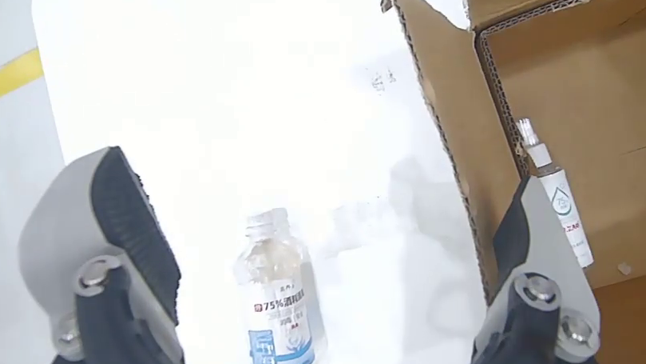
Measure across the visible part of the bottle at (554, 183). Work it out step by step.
True size ≈ 13.2 cm
Edge pixels: (521, 118), (592, 258)
Size in the image = √((592 - 521)² + (258 - 118)²) = 157 px
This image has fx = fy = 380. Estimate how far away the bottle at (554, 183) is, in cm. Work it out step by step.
Distance from the camera = focal length × true size / size in the image = 380 × 13.2 / 157 = 31.9 cm
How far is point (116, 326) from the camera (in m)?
0.068
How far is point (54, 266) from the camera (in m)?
0.077
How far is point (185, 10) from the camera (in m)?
0.433
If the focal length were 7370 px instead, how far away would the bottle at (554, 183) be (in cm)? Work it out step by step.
Distance from the camera = focal length × true size / size in the image = 7370 × 13.2 / 157 = 619.6 cm
